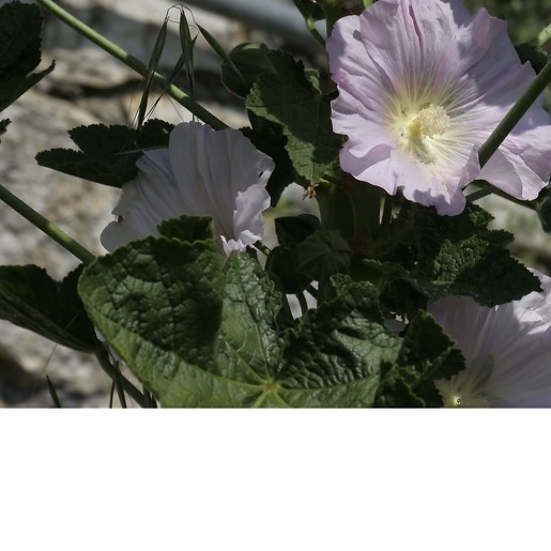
To grasp the white hollyhock flower located at (434, 102), what opening width is needed?
0.088 m
Please report the distance between the lens and the flower center located at (426, 132).
0.622 m
How far is the white hollyhock flower located at (434, 102) from where the picture was taken?
0.632 m
